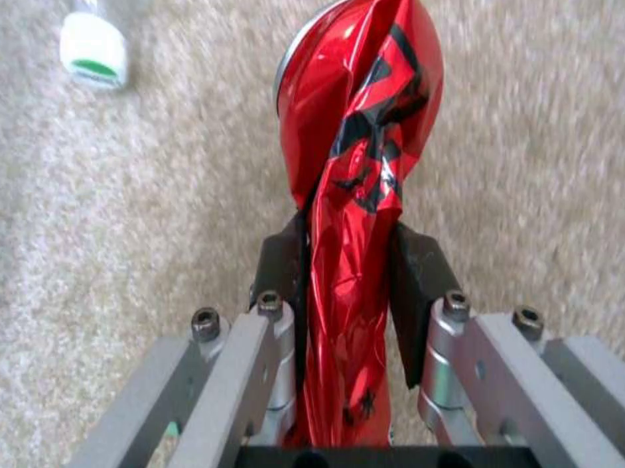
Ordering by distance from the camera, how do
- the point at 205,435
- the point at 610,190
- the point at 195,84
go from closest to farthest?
the point at 205,435
the point at 610,190
the point at 195,84

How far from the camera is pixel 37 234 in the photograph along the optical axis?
0.661 feet

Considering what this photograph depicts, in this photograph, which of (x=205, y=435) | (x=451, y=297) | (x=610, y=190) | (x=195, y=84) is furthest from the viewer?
(x=195, y=84)

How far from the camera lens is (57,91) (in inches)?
8.55

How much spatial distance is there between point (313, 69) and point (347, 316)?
5.9 centimetres

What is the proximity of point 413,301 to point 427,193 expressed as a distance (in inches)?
2.63

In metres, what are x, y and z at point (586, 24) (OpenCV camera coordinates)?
(0.118, -0.068, 0.139)

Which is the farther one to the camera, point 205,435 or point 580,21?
point 580,21

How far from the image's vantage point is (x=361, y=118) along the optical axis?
101 mm

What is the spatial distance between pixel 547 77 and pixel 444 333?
11.6 centimetres

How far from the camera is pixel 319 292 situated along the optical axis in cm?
10.0

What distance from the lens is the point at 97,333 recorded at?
18.0cm

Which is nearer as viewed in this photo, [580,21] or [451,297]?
[451,297]

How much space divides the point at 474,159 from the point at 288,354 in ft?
0.36

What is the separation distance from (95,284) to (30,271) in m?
0.05

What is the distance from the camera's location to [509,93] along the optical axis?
144 millimetres

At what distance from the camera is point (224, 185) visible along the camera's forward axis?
0.17 metres

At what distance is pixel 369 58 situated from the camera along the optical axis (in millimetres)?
100

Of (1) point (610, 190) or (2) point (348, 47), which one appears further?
(1) point (610, 190)

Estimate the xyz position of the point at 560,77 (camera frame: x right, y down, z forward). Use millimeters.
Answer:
(108, -51, 139)

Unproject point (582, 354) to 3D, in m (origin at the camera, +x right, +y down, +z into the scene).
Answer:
(0.057, 0.019, 0.068)

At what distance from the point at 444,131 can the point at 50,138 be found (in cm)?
24.2

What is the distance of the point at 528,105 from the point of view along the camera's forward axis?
0.464ft
